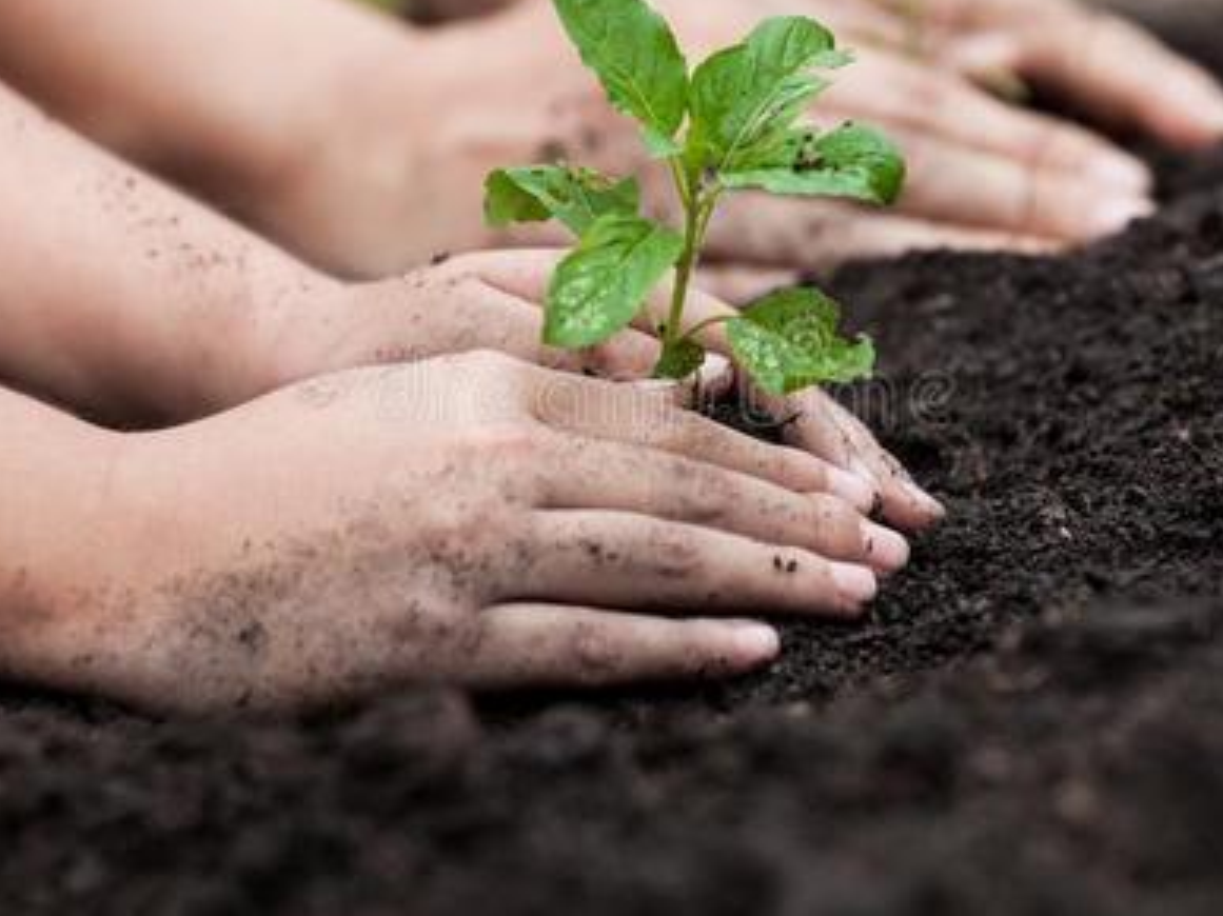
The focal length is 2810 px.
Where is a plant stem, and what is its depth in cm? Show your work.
Position in the image: (687, 251)
Opposite edges: (671, 345), (684, 162)
Size in the image = sqrt((684 - 671)^2 + (345 - 162)^2) = 183 px
Actual size: about 3.6 cm
Depth = focal length * actual size / size in the image = 2810 * 3.6 / 183 = 55.3 cm
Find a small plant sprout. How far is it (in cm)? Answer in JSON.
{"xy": [703, 165], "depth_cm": 55.7}
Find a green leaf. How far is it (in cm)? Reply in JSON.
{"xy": [620, 42], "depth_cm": 55.0}
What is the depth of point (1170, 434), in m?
0.618
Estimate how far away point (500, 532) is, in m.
0.535
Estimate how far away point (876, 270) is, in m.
0.748
